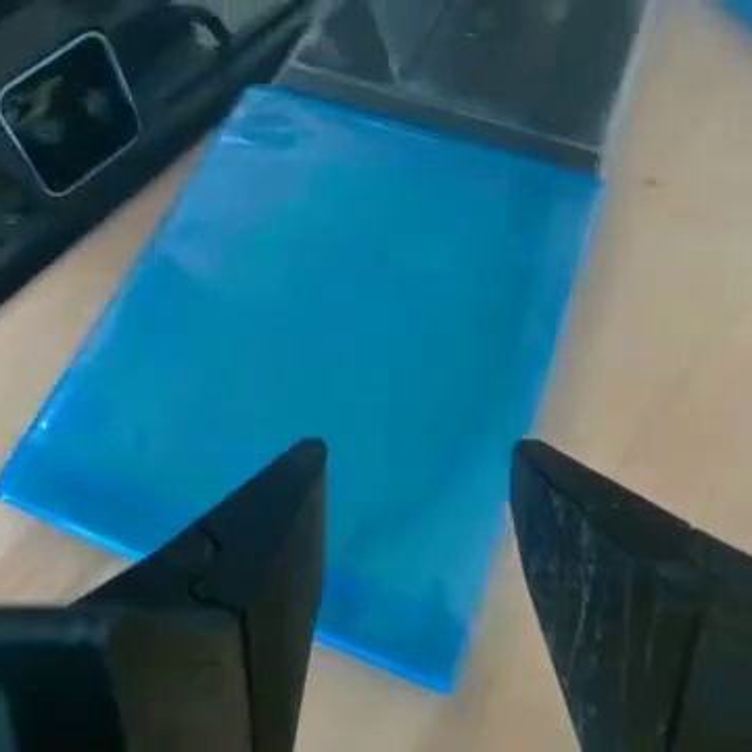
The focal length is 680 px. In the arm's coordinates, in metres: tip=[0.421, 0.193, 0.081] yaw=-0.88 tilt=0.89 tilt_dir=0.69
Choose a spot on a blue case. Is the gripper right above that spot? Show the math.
Blue case: at (335, 312)
Where the gripper would land: (395, 593)
Offset right in the picture ≈ -0.016 m
Offset up in the picture ≈ 0.082 m
Picture right, in the arm's axes = (cos(yaw), sin(yaw)) = (cos(-0.88), sin(-0.88)) = (0.637, -0.771)
Picture up, in the arm's axes = (-sin(yaw), cos(yaw)) = (0.771, 0.637)
Move = offset right · picture right + offset up · picture up = -0.016 · (0.637, -0.771) + 0.082 · (0.771, 0.637) = (0.053, 0.065) m
New position = tip + move = (0.421, 0.193) + (0.053, 0.065) = (0.474, 0.258) m
Length of the move = √(0.053² + 0.065²) = 0.084 m
Lined up (within 0.02 m)? 0.084 ≥ 0.02, so no
